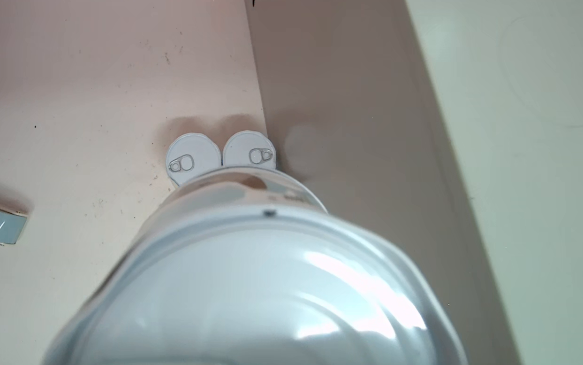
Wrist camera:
depth of the spot at (34, 223)
Report lengths in inches. Roughly is fine. Number only.
16
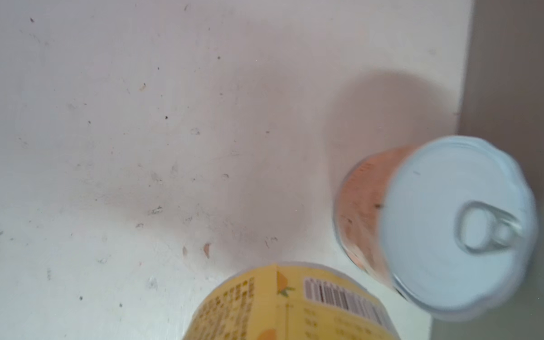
depth of the spot at (62, 140)
Report lengths in inches. Roughly is fine. Number only.
7
